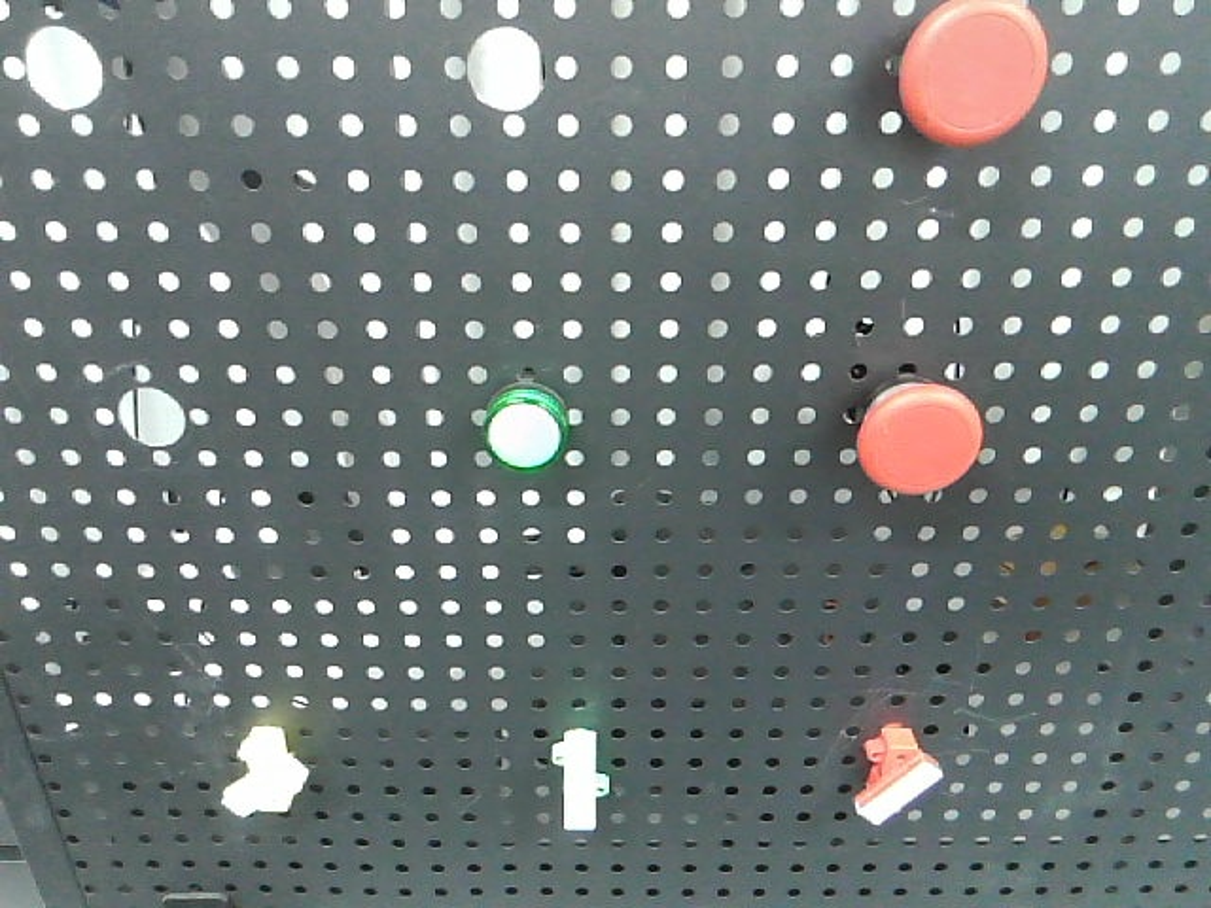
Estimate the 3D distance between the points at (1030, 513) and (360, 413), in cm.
23.9
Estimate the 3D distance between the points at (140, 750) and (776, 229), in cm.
32.9
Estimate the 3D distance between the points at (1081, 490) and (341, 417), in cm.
26.0
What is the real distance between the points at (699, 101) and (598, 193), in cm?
3.9
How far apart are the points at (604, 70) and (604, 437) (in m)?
0.117
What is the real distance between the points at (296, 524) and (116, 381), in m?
0.076
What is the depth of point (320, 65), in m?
0.267
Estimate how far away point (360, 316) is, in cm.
29.9
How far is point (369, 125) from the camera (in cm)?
27.4
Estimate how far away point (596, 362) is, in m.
0.307
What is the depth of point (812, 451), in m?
0.320
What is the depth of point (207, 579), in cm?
34.9
